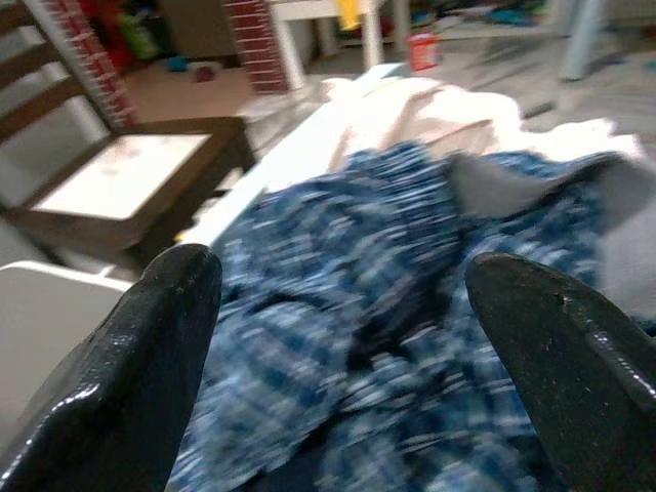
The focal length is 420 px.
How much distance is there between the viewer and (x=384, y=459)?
0.184m

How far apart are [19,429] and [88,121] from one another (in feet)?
4.186

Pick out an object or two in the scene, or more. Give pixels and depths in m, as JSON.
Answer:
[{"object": "blue checked shirt", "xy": [411, 298], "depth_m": 0.215}]

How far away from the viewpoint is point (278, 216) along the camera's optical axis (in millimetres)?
225

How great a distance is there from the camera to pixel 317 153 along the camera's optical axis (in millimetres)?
348

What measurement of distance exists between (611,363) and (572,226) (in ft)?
0.637

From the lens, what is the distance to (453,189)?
0.239 meters

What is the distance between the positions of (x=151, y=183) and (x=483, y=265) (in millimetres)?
867

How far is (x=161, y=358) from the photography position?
0.066m

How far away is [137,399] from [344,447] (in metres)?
0.148

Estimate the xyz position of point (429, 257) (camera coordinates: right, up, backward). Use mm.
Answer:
(52, -6, -222)

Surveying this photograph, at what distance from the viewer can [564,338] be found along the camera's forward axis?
70 millimetres

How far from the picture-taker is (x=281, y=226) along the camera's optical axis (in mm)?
222

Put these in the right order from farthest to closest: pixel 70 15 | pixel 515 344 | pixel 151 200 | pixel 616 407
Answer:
1. pixel 70 15
2. pixel 151 200
3. pixel 515 344
4. pixel 616 407

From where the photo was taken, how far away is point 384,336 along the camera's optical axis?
0.681 ft

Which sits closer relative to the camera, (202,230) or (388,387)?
(388,387)

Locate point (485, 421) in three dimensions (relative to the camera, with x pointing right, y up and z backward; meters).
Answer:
(0.068, -0.078, -0.185)

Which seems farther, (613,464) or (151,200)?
(151,200)
